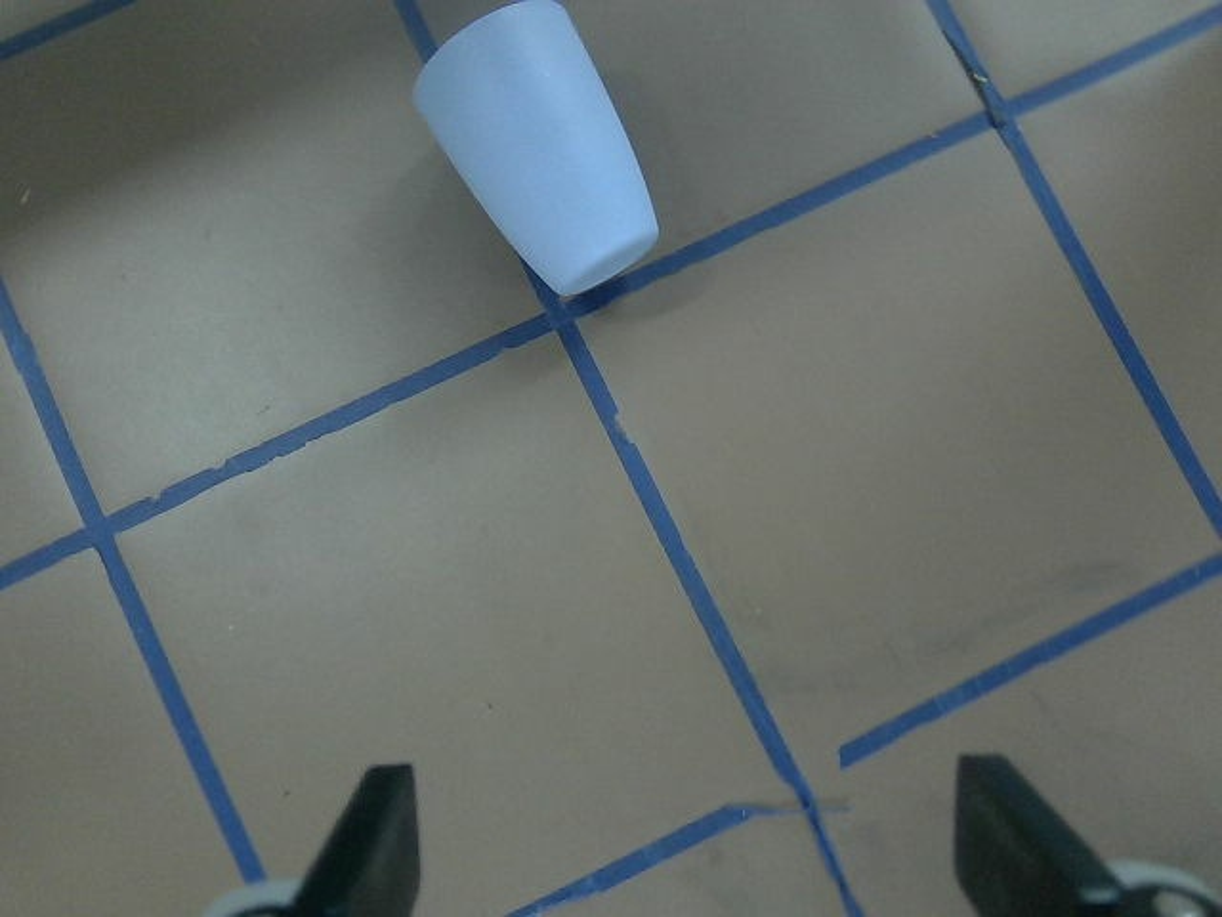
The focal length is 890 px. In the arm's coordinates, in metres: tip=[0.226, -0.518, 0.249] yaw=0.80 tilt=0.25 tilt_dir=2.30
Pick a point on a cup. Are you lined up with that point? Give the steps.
Cup: at (510, 96)
Spot straight below the gripper: (634, 659)
Offset right in the image ≈ -0.047 m
Offset up in the image ≈ 0.233 m
Image right, in the arm's axes = (cos(yaw), sin(yaw)) = (cos(0.80), sin(0.80)) = (0.697, 0.717)
Image up, in the arm's axes = (-sin(yaw), cos(yaw)) = (-0.717, 0.697)
Move = offset right × image right + offset up × image up = -0.047 × (0.697, 0.717) + 0.233 × (-0.717, 0.697) = (-0.200, 0.129) m
New position = tip + move = (0.226, -0.518) + (-0.200, 0.129) = (0.026, -0.389) m
Length of the move = √((-0.200)² + 0.129²) = 0.238 m
Lined up (within 0.02 m)? 0.238 ≥ 0.02, so no
